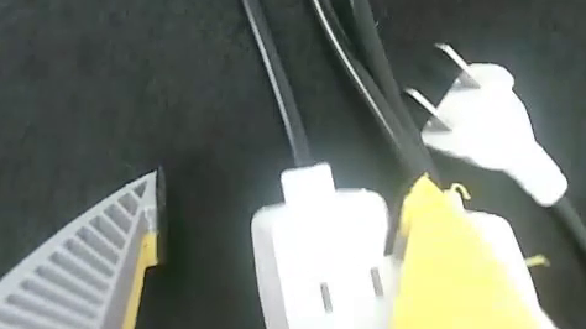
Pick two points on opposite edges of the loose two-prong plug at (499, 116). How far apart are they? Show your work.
Physical size ≈ 1.9 cm
Opposite edges: (474, 165), (513, 90)
Apparent size = √((513 - 474)² + (165 - 90)²) = 85 px
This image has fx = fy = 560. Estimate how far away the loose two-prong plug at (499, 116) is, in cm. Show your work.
Distance from the camera = focal length × physical size / apparent size = 560 × 1.9 / 85 = 12.5 cm
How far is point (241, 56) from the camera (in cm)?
12.4
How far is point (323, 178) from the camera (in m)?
0.109
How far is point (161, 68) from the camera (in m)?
0.121
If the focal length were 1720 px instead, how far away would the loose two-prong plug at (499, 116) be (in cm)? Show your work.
Distance from the camera = focal length × physical size / apparent size = 1720 × 1.9 / 85 = 38.4 cm
